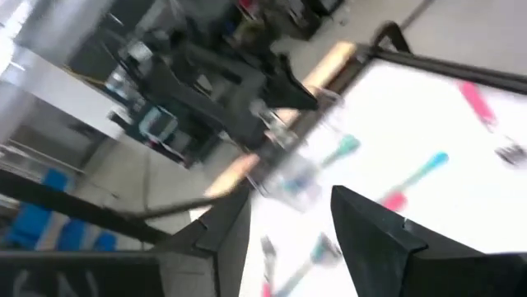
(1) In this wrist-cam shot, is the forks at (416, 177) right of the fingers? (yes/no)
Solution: Yes
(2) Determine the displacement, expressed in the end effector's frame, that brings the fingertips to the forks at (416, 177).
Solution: 9.8 inches right; 5.8 inches down; 12.2 inches forward
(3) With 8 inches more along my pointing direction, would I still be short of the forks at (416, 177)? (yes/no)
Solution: Yes
